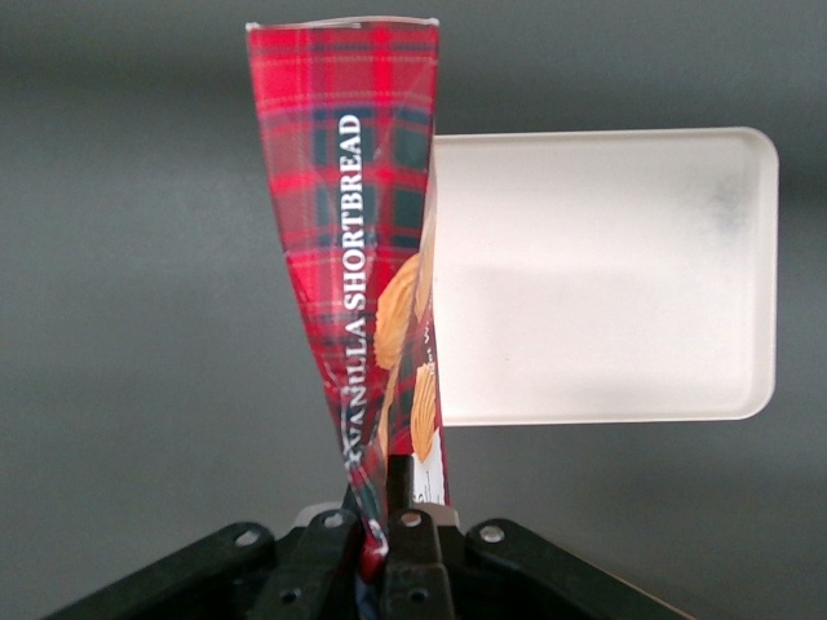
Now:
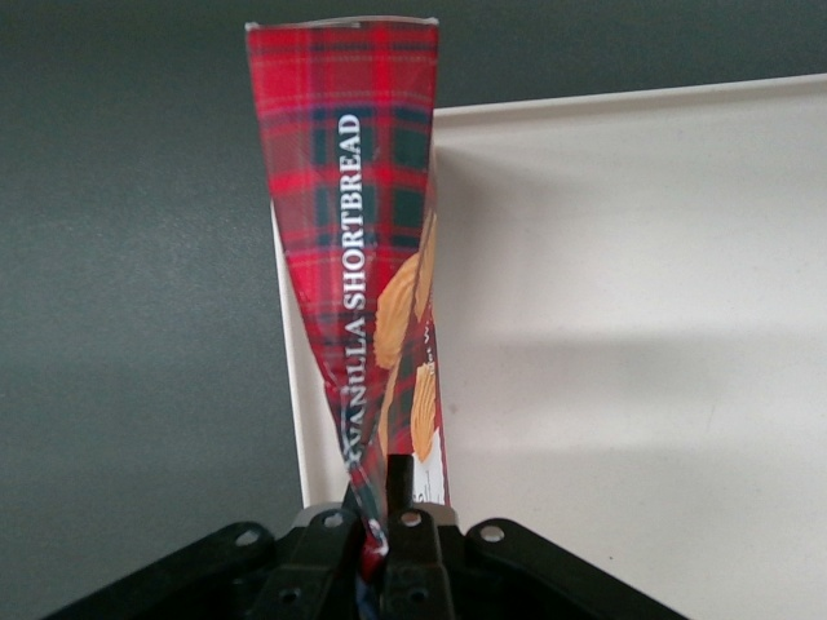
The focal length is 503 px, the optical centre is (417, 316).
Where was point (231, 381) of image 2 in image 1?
hidden
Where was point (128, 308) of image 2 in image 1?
hidden
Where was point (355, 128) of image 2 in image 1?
moved
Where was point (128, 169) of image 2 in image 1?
hidden
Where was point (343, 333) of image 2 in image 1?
moved
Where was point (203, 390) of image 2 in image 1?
hidden
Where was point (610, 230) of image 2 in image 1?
[517, 199]
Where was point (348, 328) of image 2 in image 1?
moved
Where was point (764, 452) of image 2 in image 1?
[585, 315]
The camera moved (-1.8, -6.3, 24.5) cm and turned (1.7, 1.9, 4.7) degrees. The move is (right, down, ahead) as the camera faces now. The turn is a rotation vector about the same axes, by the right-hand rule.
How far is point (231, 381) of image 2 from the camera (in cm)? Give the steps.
Match in image 1: hidden, so can't triangulate
Estimated depth ≈ 22.8 cm
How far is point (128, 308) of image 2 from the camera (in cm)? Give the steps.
Match in image 1: hidden, so can't triangulate
Estimated depth ≈ 22.6 cm
